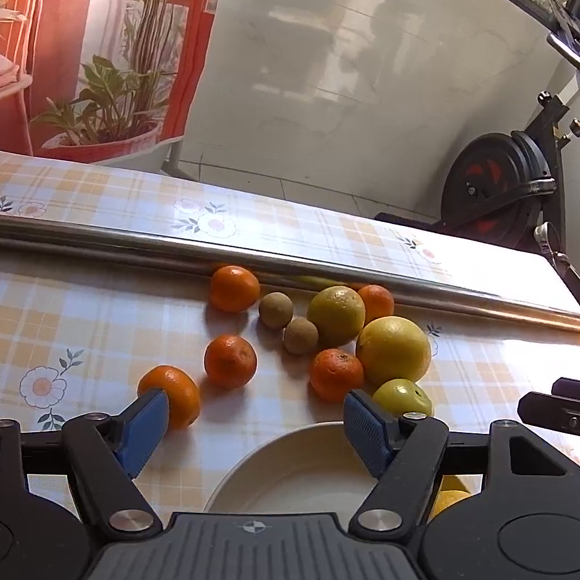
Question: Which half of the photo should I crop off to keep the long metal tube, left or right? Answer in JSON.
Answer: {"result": "right"}

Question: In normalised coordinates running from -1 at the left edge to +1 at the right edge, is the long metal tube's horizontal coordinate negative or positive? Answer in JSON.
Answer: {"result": "negative"}

